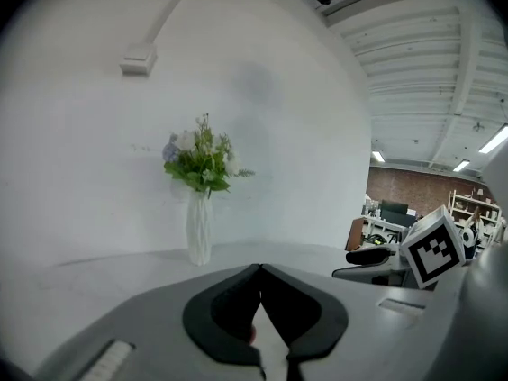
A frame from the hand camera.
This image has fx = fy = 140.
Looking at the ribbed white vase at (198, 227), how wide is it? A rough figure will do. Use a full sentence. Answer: The estimated width of the ribbed white vase at (198, 227) is 0.06 m.
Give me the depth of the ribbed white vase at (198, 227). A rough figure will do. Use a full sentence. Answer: The ribbed white vase at (198, 227) has a depth from the camera of 0.32 m.
